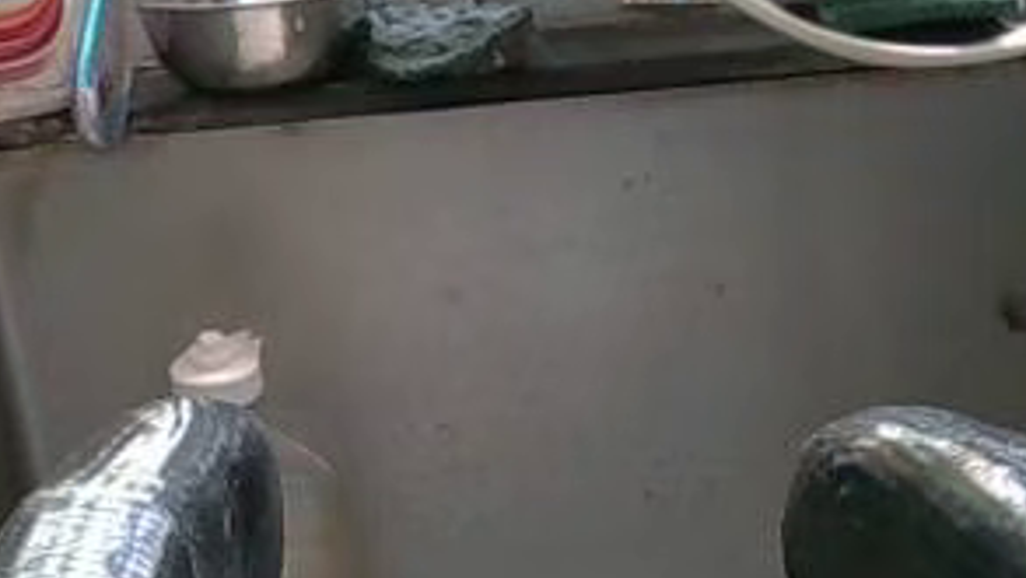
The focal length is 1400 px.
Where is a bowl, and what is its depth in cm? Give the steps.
Location: (232, 33)
Edge pixels: (152, 41), (357, 18)
Size in pixels = √((357 - 152)² + (41 - 18)²) = 206 px
Real size ≈ 7.1 cm
Depth = focal length · real size / size in pixels = 1400 · 7.1 / 206 = 48.3 cm
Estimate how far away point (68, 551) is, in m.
0.07
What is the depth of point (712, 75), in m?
0.48
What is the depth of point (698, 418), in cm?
54.6
